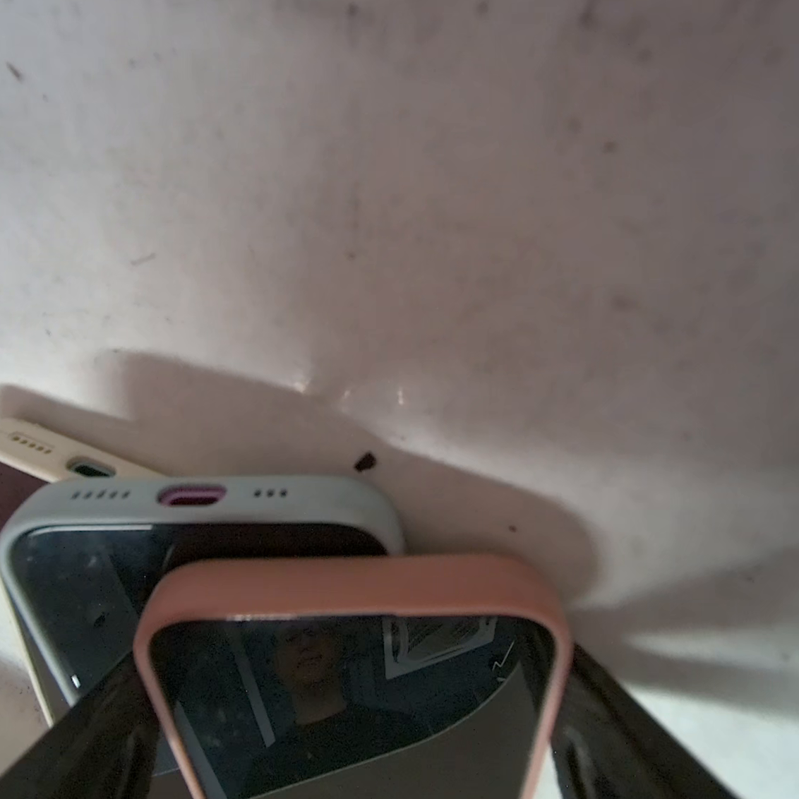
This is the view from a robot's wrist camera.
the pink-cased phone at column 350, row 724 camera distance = 9 centimetres
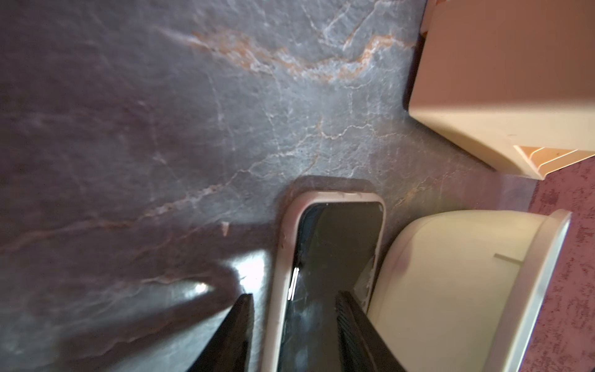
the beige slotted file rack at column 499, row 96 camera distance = 10 centimetres
